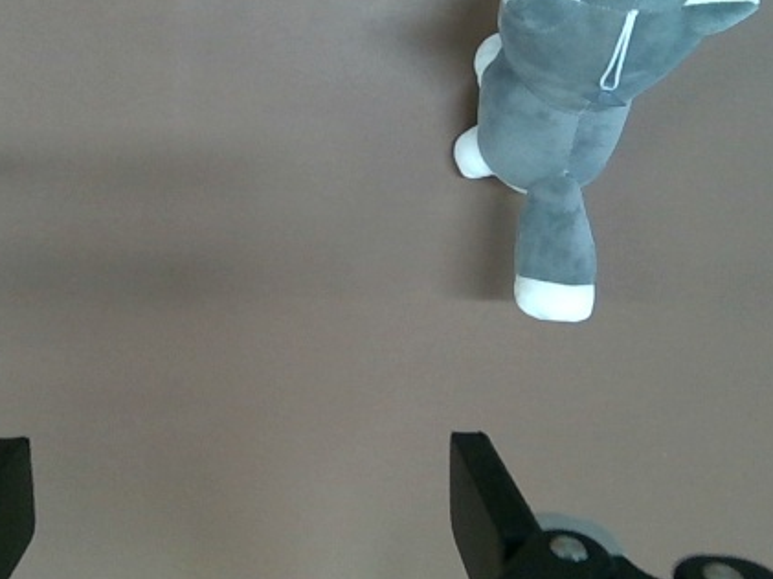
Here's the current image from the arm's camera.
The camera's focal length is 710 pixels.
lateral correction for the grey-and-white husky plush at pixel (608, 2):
Right.
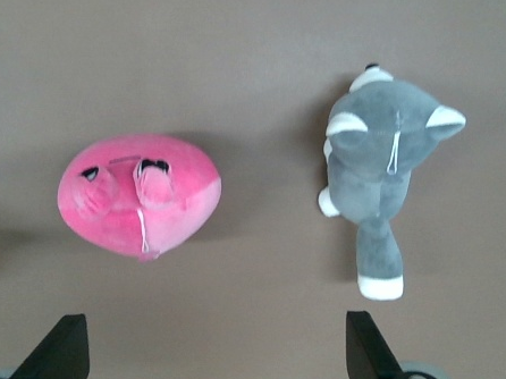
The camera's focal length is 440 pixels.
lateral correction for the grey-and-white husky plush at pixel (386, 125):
Right.
